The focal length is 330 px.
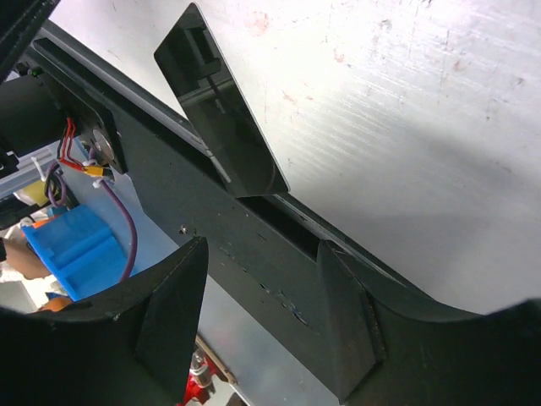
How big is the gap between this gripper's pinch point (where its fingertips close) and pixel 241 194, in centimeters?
4.3

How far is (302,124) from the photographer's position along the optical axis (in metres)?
0.122

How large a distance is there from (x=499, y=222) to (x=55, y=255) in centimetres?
62.1

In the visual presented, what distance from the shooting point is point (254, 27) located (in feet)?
0.370

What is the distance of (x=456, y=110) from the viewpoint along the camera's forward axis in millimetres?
81

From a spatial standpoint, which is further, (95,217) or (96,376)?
(95,217)

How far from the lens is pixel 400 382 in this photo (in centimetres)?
6.3

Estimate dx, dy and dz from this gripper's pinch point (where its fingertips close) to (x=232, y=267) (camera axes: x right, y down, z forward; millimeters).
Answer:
(-24, 31, 105)

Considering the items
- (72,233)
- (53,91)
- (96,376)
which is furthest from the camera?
(72,233)

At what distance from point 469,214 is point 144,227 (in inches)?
14.86

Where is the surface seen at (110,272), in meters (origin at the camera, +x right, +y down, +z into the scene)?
(-0.288, 0.129, 0.601)

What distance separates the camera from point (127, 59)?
19.4 centimetres

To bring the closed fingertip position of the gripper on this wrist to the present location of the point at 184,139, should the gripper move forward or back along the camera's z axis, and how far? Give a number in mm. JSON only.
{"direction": "forward", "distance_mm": 66}

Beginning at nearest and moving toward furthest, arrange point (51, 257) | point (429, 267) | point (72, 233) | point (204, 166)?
point (429, 267), point (204, 166), point (51, 257), point (72, 233)

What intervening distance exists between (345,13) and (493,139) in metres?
0.050

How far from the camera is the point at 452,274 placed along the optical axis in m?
0.110

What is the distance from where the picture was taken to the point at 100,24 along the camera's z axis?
19.4cm

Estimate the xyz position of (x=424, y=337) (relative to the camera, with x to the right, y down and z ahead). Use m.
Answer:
(0.024, 0.020, 0.050)

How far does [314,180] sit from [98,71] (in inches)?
8.54

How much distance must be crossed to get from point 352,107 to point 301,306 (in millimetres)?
139

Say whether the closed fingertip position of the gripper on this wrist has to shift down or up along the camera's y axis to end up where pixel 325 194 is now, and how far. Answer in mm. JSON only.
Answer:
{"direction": "up", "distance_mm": 22}

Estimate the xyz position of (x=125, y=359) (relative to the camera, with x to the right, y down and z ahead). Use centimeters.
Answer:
(-2.7, 3.0, 6.2)

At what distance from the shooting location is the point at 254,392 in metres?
0.509

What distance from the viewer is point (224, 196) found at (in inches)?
7.82

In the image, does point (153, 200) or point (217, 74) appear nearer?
point (217, 74)

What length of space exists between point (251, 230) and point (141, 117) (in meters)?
0.116

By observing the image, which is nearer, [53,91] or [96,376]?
[96,376]
